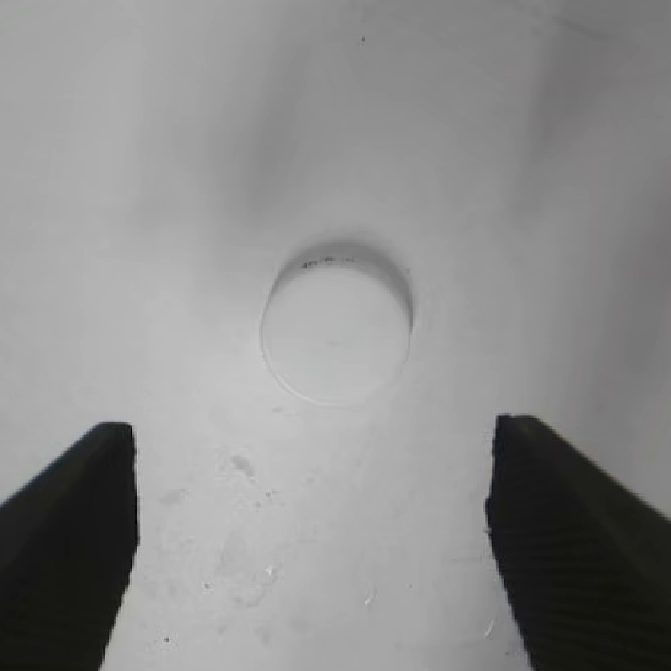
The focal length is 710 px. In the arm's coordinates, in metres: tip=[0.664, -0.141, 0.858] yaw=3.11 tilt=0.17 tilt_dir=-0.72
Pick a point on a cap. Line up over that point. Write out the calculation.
Cap: pixel (336, 329)
Where the gripper would land: (347, 326)
Offset right in the picture ≈ -0.003 m
Offset up in the picture ≈ -0.001 m
Picture right, in the arm's axes = (cos(yaw), sin(yaw)) = (cos(3.11), sin(3.11)) = (-1.000, 0.032)
Picture up, in the arm's axes = (-sin(yaw), cos(yaw)) = (-0.032, -1.000)
Move = offset right * picture right + offset up * picture up = -0.003 * (-1.000, 0.032) + (-0.001) * (-0.032, -1.000) = (0.003, 0.001) m
Goal = tip + move = (0.664, -0.141) + (0.003, 0.001) = (0.667, -0.140) m
Distance to move = sqrt(0.003^2 + 0.001^2) = 0.003 m
Already lined up (within 0.02 m)? 0.003 < 0.02, so yes
